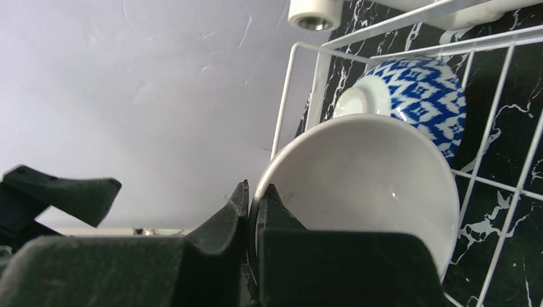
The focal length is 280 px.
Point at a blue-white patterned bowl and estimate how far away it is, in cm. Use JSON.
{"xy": [408, 89], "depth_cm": 19.3}
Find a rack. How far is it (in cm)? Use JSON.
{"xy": [525, 36], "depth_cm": 19.8}
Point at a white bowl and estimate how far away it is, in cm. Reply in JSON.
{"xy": [360, 176], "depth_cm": 15.6}
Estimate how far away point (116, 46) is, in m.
0.468
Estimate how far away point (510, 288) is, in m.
0.193
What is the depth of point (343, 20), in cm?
44.7
